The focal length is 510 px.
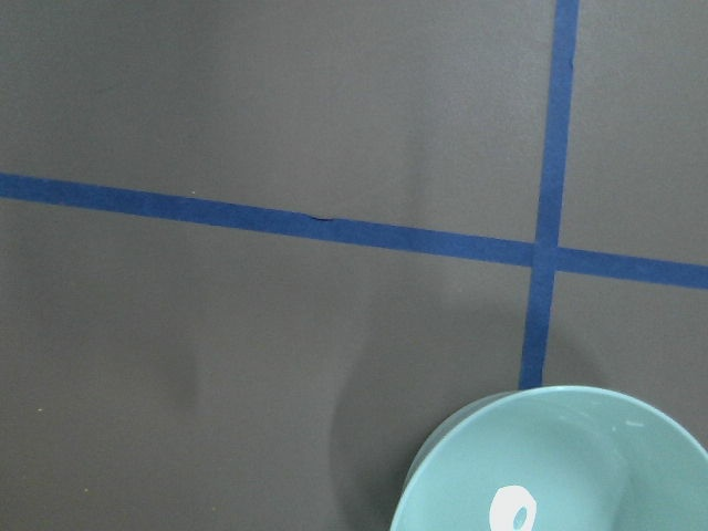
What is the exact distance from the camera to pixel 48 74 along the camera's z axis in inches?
8.40

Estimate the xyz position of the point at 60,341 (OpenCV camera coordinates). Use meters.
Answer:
(-0.120, 0.030, 0.209)

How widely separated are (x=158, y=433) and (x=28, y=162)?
0.407ft

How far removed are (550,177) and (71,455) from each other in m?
0.228

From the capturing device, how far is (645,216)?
0.217 metres

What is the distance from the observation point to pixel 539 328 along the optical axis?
21.4cm

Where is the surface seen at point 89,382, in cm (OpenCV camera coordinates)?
(-10.8, 4.7, 20.9)

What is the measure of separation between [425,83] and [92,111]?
139 mm

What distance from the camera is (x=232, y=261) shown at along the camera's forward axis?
212 millimetres

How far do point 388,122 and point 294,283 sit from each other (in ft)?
0.257

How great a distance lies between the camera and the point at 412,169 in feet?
0.706

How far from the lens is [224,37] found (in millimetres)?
215

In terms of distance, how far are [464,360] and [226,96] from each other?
0.148 metres

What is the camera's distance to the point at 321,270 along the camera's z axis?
0.213 metres

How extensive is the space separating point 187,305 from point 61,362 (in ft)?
0.183

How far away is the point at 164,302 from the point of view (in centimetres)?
21.1

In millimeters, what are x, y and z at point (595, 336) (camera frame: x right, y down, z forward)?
(101, 29, 215)

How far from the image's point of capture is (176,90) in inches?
8.43
